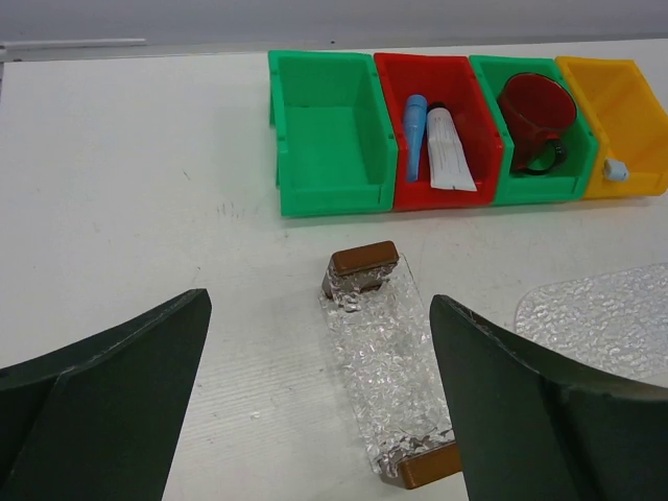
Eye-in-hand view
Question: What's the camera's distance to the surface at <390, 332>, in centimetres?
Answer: 41.4 centimetres

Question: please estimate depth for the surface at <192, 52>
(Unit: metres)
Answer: 0.554 metres

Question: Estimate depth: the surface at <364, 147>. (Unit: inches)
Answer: 19.1 inches

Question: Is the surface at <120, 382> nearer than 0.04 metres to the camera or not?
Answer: no

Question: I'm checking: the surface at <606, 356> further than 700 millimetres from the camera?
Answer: no

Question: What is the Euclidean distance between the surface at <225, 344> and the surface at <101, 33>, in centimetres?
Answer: 45.0 centimetres

